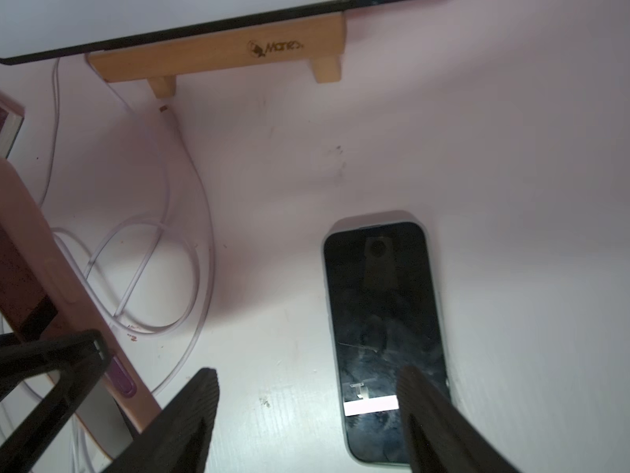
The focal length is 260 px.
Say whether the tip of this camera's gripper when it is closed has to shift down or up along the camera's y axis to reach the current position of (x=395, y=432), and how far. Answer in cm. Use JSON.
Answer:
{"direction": "down", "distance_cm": 7.2}

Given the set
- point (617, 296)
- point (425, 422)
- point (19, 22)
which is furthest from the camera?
point (19, 22)

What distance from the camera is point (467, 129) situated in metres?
0.19

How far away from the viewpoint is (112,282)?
248 mm

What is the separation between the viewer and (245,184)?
0.730 feet

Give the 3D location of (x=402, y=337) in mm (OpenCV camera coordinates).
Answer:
(58, 63, 182)

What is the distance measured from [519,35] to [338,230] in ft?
0.57

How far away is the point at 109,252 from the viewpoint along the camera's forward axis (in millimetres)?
251

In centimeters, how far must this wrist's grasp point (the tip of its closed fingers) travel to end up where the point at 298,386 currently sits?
12.2

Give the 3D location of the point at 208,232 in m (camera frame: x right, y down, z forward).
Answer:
(-0.093, -0.003, 0.227)

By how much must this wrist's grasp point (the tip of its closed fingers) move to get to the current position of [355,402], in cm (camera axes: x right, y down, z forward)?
(3.1, 5.8, 9.1)

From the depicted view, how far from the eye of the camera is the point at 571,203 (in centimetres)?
17.2

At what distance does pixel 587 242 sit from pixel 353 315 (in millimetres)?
149

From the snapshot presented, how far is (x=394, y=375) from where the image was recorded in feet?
0.60

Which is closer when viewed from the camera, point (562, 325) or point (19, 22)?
point (562, 325)

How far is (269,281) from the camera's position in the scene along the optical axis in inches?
8.38

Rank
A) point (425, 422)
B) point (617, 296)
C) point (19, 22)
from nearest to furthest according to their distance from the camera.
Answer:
point (425, 422) < point (617, 296) < point (19, 22)

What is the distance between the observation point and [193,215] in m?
0.23

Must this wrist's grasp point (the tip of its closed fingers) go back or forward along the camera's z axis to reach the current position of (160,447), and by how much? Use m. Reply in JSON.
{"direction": "back", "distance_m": 0.035}

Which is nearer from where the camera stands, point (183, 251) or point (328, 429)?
point (328, 429)

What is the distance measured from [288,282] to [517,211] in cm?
16.4

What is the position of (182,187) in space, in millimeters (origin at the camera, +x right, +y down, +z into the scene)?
(-122, -42, 236)

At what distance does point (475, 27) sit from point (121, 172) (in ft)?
1.05

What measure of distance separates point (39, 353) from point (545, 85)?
11.42 inches

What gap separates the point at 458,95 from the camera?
0.19 meters

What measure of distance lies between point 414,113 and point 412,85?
20mm

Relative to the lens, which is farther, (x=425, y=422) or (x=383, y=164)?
(x=383, y=164)
